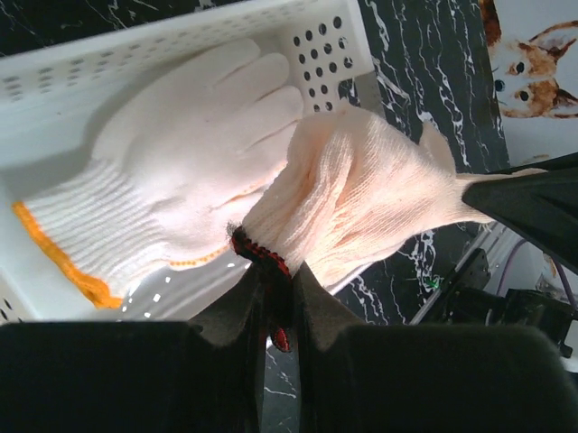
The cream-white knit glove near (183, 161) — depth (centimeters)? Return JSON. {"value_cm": 26}
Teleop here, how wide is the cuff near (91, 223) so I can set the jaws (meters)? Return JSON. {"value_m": 0.06}
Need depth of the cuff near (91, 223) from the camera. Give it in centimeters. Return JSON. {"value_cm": 22}
